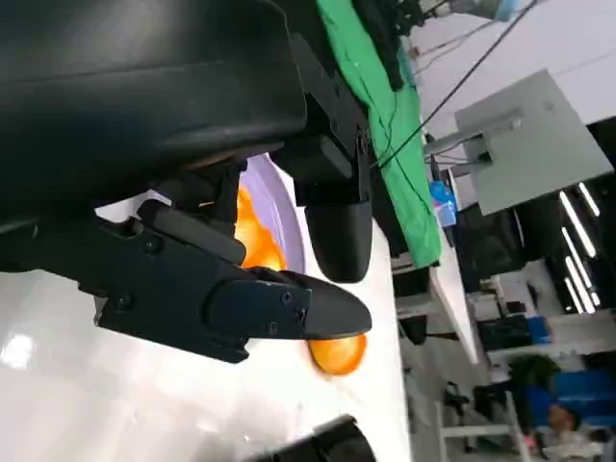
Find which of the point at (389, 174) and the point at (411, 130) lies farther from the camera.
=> The point at (411, 130).
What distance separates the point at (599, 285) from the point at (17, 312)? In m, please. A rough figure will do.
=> 4.1 meters.
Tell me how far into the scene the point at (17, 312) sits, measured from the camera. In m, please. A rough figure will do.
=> 0.2 meters.
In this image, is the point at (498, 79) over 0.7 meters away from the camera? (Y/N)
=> Y.
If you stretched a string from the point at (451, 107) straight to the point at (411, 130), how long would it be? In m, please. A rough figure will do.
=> 0.8 meters.
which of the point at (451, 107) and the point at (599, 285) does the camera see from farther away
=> The point at (599, 285).
